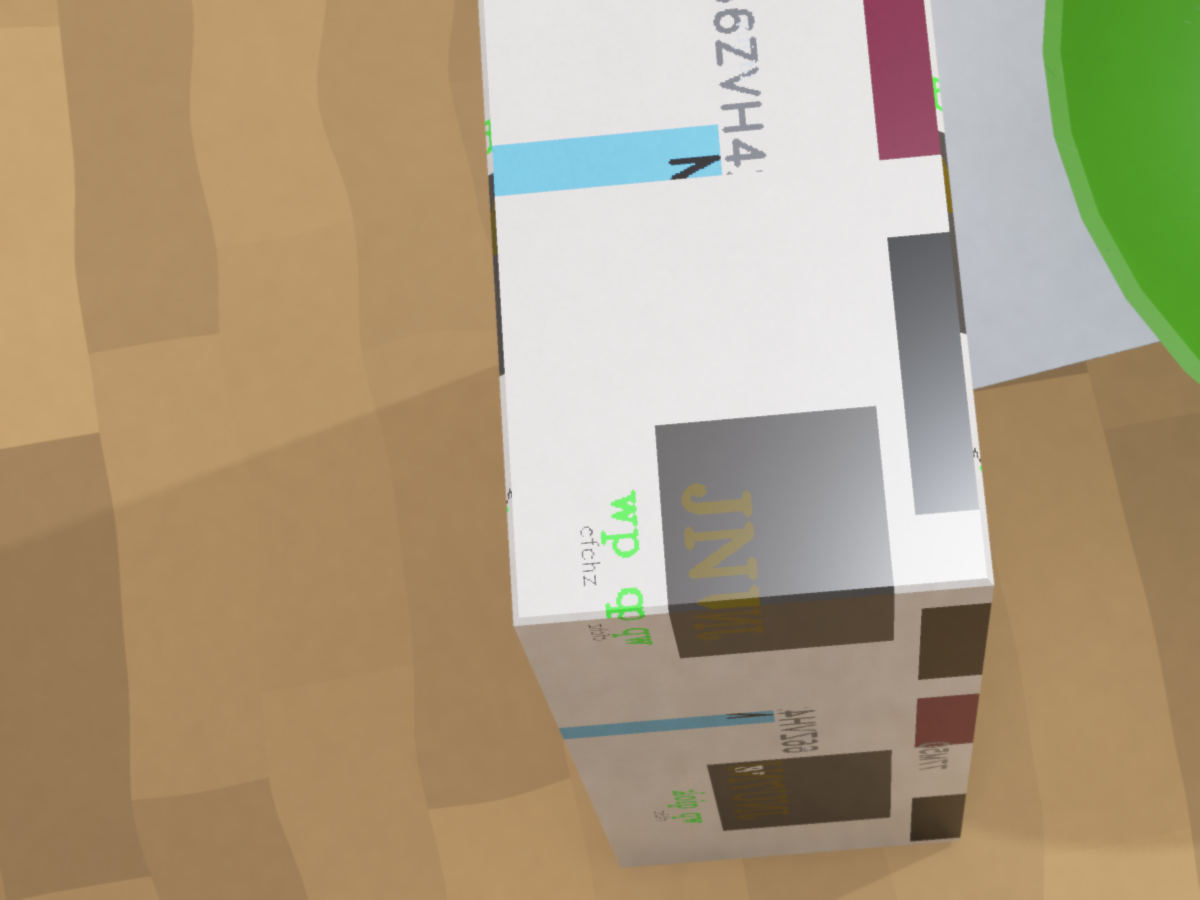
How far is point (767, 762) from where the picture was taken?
1.481ft

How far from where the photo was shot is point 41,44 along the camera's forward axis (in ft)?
1.917

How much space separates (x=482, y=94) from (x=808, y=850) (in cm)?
15.7

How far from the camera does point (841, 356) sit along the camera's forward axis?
0.376 meters

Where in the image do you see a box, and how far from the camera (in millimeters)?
(738, 417), 375 millimeters

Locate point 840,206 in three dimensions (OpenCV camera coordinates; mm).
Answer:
(30, -31, 383)

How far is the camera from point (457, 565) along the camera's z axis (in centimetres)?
54.4

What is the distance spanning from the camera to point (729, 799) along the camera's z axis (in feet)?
1.558

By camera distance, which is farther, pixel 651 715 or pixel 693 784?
pixel 693 784

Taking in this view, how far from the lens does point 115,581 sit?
0.549m

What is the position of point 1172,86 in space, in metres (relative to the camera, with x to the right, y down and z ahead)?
(0.102, -0.065, 0.540)

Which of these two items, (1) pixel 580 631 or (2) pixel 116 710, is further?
(2) pixel 116 710

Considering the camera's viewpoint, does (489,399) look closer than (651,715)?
No

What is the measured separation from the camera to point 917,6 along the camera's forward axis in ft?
1.281

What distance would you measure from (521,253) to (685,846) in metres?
0.156

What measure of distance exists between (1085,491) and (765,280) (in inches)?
6.81

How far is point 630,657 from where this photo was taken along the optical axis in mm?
388

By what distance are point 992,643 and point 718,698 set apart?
0.428ft
